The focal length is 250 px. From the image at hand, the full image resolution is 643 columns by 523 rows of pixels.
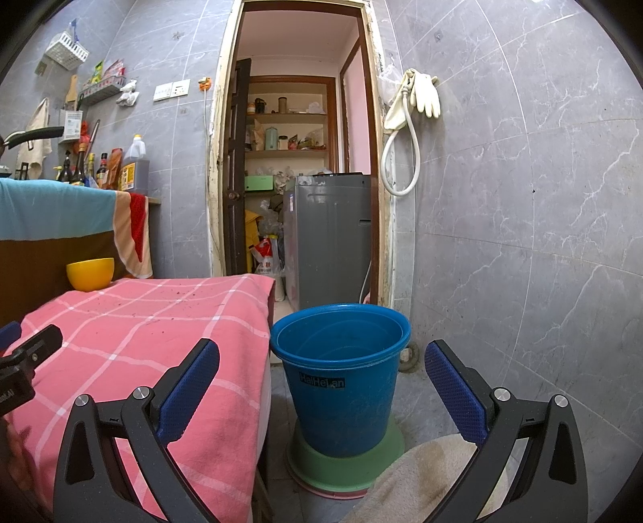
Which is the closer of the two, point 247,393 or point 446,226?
point 247,393

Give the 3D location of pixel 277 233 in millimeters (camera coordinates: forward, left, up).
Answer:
(1945, 333, 273)

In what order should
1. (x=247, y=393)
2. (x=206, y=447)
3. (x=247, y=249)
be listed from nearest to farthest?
(x=206, y=447) → (x=247, y=393) → (x=247, y=249)

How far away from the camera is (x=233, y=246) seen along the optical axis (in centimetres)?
169.1

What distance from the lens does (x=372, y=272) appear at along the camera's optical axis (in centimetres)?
116.3

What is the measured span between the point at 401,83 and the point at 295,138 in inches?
59.00

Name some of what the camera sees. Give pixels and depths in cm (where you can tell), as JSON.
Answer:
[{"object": "beige mat", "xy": [417, 478]}, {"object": "blue bucket", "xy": [342, 378], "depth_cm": 34.7}]

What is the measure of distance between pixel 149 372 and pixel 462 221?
864 millimetres

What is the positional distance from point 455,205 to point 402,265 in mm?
382

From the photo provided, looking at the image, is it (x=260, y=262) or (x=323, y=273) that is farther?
(x=260, y=262)

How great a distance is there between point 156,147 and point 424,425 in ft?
4.697

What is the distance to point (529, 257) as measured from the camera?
44.4 centimetres

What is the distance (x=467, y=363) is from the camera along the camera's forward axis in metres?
0.674

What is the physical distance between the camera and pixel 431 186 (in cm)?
85.6

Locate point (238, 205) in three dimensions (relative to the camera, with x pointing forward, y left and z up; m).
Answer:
(1.650, 0.575, 0.442)

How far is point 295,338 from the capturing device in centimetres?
52.5

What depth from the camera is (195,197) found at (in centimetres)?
84.7

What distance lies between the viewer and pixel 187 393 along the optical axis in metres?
0.074
